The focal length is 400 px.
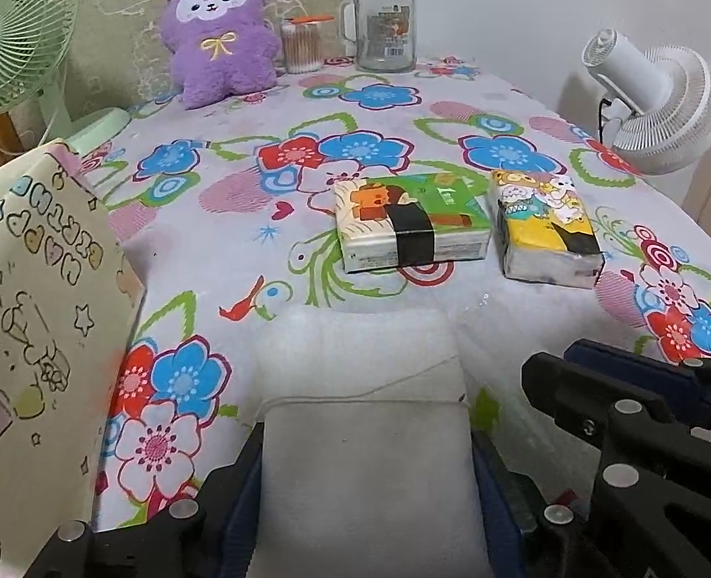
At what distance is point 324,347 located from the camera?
0.12 m

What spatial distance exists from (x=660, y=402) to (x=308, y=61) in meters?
0.55

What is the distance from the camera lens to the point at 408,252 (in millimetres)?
186

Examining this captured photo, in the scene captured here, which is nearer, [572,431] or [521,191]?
[572,431]

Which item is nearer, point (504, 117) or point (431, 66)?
point (504, 117)

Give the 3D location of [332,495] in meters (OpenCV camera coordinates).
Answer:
(-0.006, 0.050, 0.089)

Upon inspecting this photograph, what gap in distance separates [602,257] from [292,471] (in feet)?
0.55

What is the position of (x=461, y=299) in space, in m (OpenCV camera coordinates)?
(0.049, 0.004, 0.180)

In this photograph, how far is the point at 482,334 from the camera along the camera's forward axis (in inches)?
6.46

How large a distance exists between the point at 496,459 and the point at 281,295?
12.7 cm

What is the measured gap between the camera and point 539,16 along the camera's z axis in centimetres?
55.7

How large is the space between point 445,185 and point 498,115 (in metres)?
0.21

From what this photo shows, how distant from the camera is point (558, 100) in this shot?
0.69 meters

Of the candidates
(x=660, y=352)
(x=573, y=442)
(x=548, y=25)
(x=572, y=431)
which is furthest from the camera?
(x=548, y=25)

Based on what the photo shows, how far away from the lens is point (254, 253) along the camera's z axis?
21.2cm

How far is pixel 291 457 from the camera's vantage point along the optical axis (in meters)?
0.10

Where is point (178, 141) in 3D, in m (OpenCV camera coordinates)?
(-0.175, -0.149, 0.350)

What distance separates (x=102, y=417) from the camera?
0.14 meters

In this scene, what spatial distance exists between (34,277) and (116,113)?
457 millimetres

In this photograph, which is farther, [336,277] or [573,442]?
[336,277]

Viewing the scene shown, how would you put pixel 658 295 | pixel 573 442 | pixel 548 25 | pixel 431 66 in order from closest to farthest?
pixel 573 442, pixel 658 295, pixel 431 66, pixel 548 25

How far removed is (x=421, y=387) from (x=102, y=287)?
0.14 metres

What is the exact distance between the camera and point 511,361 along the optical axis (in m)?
0.15
